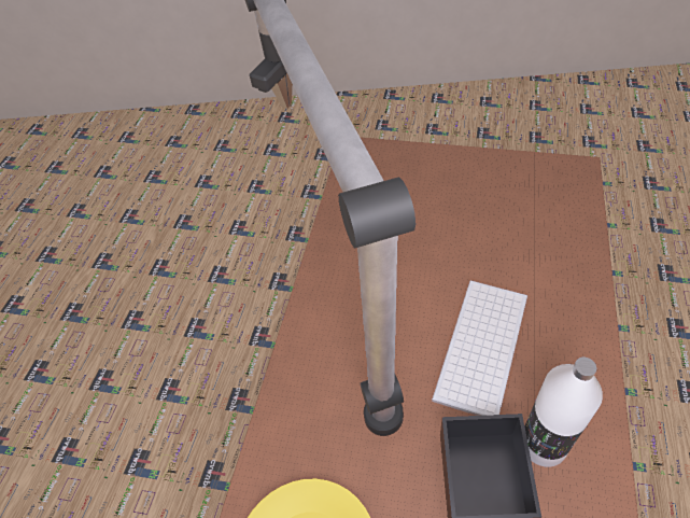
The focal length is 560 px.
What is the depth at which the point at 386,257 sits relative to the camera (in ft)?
1.961

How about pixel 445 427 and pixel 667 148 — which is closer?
pixel 445 427

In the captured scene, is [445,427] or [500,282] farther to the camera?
[500,282]

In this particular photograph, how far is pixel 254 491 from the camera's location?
3.360 feet

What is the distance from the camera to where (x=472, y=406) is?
106.5cm

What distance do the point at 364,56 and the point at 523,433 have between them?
2.247 metres

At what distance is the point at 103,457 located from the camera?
183.4 centimetres

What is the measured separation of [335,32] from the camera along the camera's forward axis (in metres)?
2.663

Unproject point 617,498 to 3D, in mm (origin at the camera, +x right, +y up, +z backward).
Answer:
(480, -421, -950)

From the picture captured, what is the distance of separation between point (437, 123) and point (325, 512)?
2102 millimetres

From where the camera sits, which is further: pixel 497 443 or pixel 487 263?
pixel 487 263

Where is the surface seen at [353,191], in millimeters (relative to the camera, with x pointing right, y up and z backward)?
(9, 67, -551)

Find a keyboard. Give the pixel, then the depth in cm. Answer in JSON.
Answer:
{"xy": [481, 350], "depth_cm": 113.5}

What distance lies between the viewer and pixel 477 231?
1350mm

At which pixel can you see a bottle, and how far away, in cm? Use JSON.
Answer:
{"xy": [562, 410], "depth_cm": 81.7}

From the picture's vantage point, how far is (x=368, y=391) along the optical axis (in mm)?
967

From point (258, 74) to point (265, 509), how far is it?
0.769 m

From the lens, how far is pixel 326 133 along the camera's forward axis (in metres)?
0.633

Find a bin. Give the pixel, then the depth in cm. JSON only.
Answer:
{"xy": [488, 473], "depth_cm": 99.6}

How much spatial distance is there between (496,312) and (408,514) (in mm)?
448
